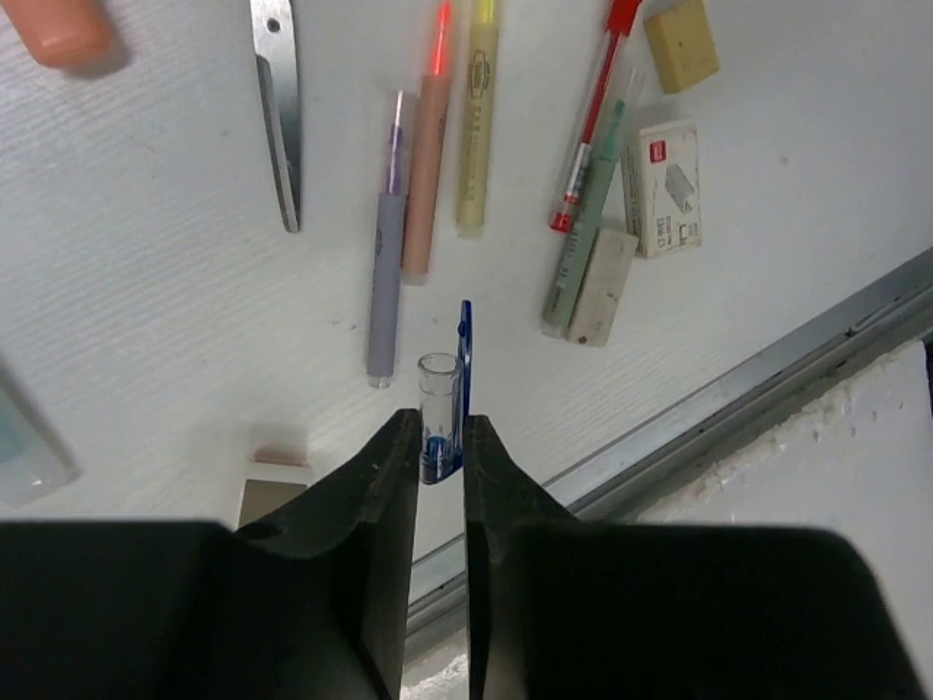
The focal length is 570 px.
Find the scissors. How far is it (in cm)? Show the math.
Location: (273, 28)
Opposite edges: (265, 117), (299, 114)
Size in pixels = √((299 - 265)² + (117 - 114)²) = 34 px
True size ≈ 1.2 cm
Depth = focal length · true size / size in pixels = 570 · 1.2 / 34 = 20.1 cm
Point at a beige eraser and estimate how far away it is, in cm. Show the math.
Location: (678, 32)
Opposite edges: (654, 54), (711, 38)
Size in pixels = √((711 - 654)² + (54 - 38)²) = 59 px
True size ≈ 2.4 cm
Depth = focal length · true size / size in pixels = 570 · 2.4 / 59 = 23.2 cm
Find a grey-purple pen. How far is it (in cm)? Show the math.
Location: (394, 197)
Opposite edges: (378, 387), (402, 92)
Size in pixels = √((402 - 378)² + (387 - 92)²) = 296 px
True size ≈ 12.0 cm
Depth = focal length · true size / size in pixels = 570 · 12.0 / 296 = 23.1 cm
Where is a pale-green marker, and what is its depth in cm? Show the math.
Location: (572, 270)
Opposite edges: (551, 335), (624, 100)
Size in pixels = √((624 - 551)² + (335 - 100)²) = 246 px
True size ≈ 10.6 cm
Depth = focal length · true size / size in pixels = 570 · 10.6 / 246 = 24.6 cm
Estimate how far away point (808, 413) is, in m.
0.339
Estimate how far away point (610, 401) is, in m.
0.292
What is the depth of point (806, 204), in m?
0.292
